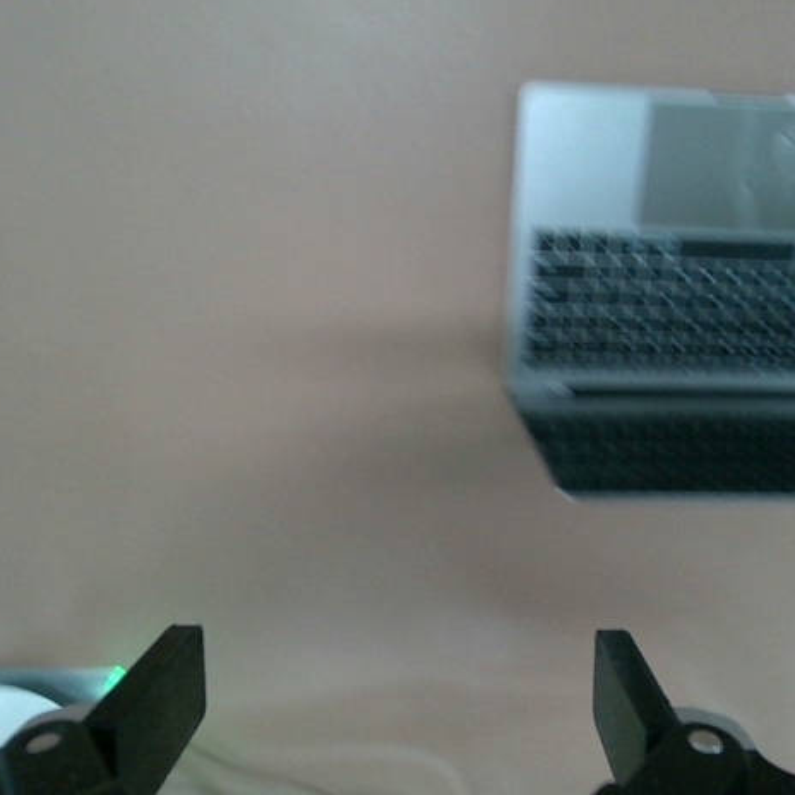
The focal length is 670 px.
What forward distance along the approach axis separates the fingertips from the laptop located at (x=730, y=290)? 328 mm
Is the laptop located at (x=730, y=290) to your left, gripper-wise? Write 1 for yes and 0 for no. 0
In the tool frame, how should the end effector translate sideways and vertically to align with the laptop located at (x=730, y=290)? 218 mm right / 107 mm up
